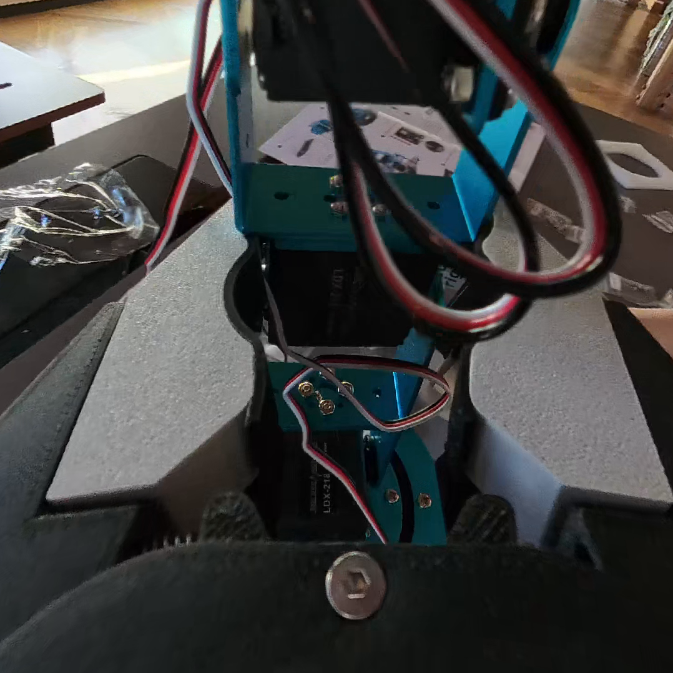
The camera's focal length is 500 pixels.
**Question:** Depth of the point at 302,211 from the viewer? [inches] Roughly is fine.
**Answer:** Maybe 4 inches.

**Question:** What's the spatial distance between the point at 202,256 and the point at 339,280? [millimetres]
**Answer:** I get 34 millimetres.

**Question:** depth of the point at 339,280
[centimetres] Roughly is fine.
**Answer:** The depth is 12 centimetres.

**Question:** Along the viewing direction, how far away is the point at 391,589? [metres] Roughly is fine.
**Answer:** Maybe 0.06 metres.

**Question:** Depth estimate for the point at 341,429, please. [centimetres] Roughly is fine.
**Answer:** The camera is 19 centimetres from the point at 341,429.

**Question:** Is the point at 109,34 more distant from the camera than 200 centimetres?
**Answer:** yep

